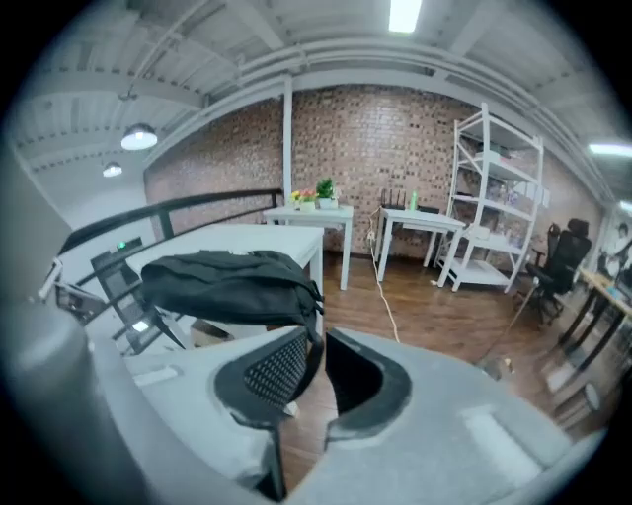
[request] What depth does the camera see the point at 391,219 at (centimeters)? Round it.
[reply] 128 centimeters
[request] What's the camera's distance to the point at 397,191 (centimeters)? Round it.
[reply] 166 centimeters
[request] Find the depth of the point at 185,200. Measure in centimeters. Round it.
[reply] 79 centimeters
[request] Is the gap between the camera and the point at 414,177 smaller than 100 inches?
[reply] yes
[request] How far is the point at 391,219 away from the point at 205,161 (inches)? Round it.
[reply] 126 inches
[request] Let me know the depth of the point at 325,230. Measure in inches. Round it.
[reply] 83 inches
